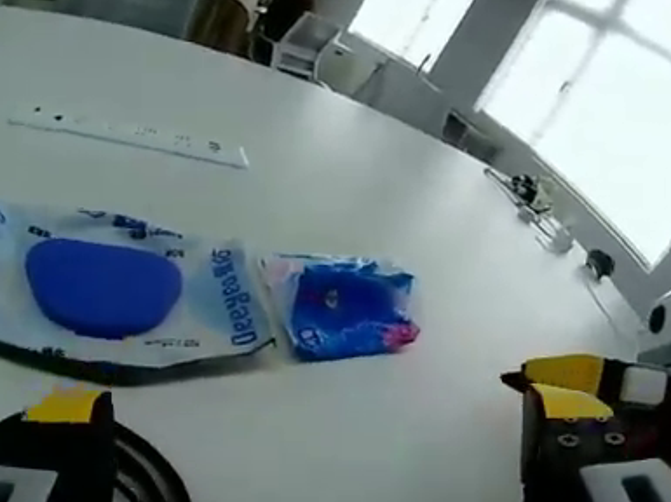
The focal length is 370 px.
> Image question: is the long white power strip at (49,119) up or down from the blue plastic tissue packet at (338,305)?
up
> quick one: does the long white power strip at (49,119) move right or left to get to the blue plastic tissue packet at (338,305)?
right
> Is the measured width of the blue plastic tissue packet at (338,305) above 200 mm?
nope
